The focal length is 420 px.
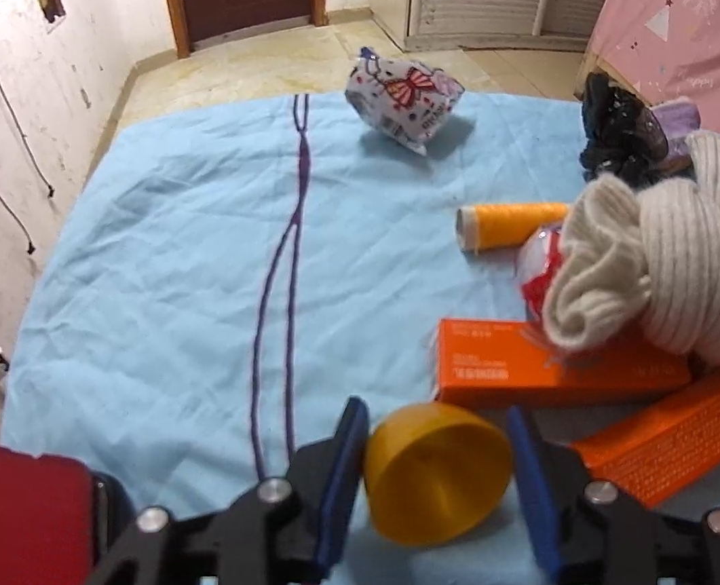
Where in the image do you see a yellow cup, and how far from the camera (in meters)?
[437, 474], 0.100 meters

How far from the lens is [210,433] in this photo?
0.132 meters

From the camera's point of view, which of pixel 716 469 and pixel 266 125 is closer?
pixel 716 469

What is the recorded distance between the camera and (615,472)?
93mm

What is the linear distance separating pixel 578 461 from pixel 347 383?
8.2 centimetres

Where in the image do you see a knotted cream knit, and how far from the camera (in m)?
(667, 273), 0.088 m

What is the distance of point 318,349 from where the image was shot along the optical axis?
15.0 cm

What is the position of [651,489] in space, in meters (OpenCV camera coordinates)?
(0.084, 0.058, 0.091)

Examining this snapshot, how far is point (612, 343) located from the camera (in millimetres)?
118

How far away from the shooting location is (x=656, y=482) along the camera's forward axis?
3.58 inches

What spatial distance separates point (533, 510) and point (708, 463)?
0.074 metres

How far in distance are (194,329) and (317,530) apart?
0.108 metres

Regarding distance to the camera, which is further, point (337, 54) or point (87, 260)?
point (337, 54)

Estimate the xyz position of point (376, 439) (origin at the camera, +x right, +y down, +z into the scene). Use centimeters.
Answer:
(0.3, 3.6, 10.0)

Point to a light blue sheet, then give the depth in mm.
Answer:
(172, 266), 176 mm

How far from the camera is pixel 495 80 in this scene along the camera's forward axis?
1.696 metres

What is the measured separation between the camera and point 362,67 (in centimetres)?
19.2

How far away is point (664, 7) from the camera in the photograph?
97.7 cm

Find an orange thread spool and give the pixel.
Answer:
(512,225)

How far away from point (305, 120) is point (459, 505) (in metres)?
0.215
